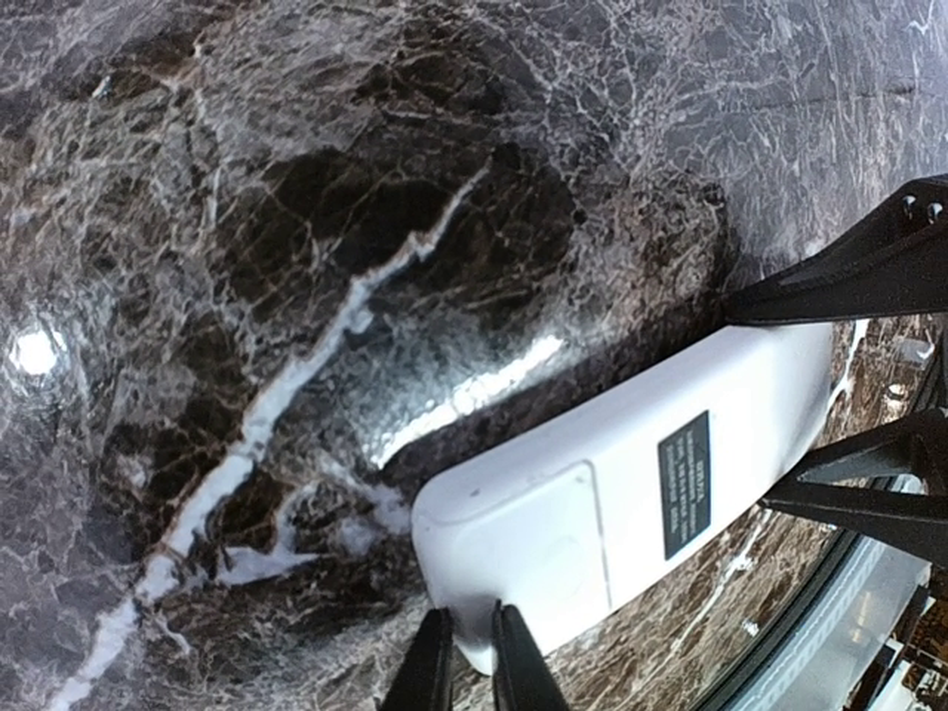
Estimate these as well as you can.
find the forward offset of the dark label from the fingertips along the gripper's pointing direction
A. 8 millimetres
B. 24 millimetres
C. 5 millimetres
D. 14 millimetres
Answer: B
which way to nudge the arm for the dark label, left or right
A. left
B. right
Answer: B
